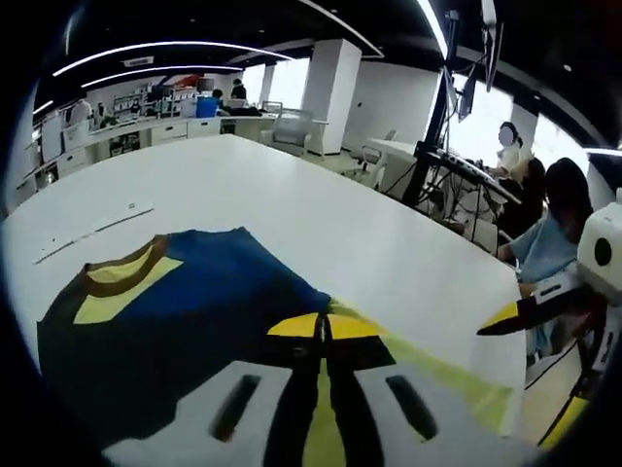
Q1. what is distance of the surface at (184, 192) to the camera
[centimeters] Just the number.
A1. 31.4

Q2. Distance of the surface at (364, 125) from camera < 900 centimeters? Write 1 for yes and 0 for no.
A2. 1

Q3. How far is the surface at (169, 169) from me, looking through this camera, in centimeters? Just the number.
A3. 39.2

Q4. Find the real distance, not the image one, between the surface at (169, 169) and the surface at (378, 215). [centimeters] Just the number.
A4. 49.7

Q5. Depth reading at the surface at (375, 125), in centimeters? Just the number.
A5. 436.6

Q6. Which of the surface at (371, 214) or the surface at (250, 63) is the shorter distance from the camera?
A6. surface at (371, 214)

Q7. The surface at (250, 63) and the surface at (364, 125): distance, in centimeters? Just the number.
A7. 450.2

Q8. What is the direct line distance between the surface at (371, 214) and the surface at (375, 125), in centimeters? Just the number.
A8. 485.1

